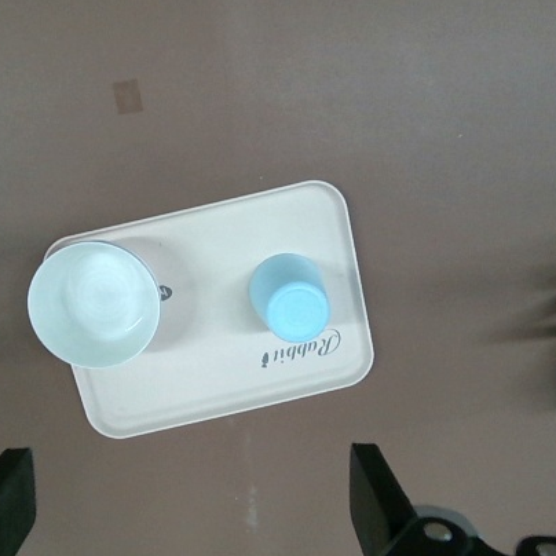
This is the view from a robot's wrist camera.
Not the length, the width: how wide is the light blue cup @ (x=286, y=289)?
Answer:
Around 66 millimetres, I'd say.
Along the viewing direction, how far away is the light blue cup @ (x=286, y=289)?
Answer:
I'd estimate 458 millimetres.
